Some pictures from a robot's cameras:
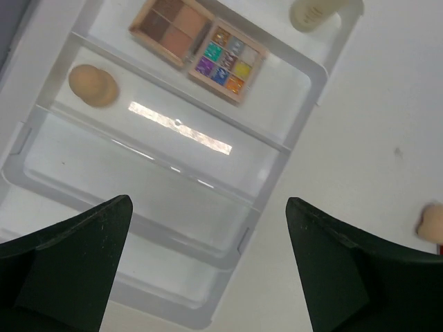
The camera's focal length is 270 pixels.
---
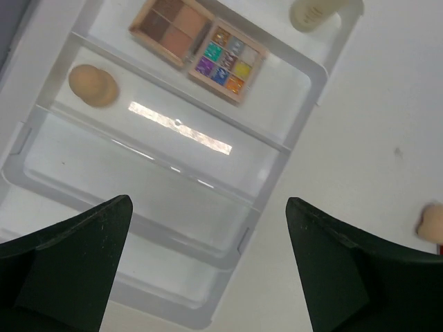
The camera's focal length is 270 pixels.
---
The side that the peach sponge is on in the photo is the left.
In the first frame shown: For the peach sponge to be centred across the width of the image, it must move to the right.
